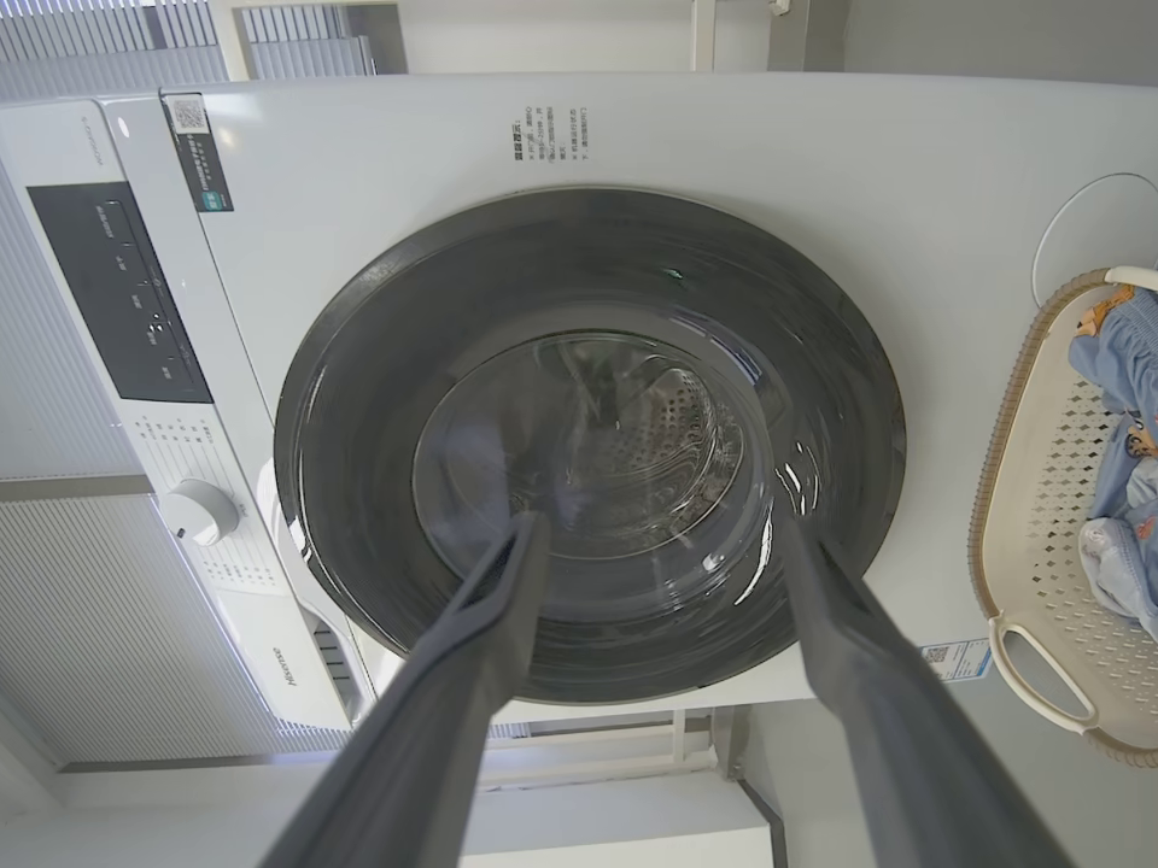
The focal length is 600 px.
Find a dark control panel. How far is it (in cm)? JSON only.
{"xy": [117, 295], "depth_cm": 37.0}
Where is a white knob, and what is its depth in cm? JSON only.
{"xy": [198, 512], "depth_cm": 44.6}
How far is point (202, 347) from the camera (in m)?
0.389
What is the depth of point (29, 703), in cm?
156.4
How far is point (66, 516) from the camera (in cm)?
127.7
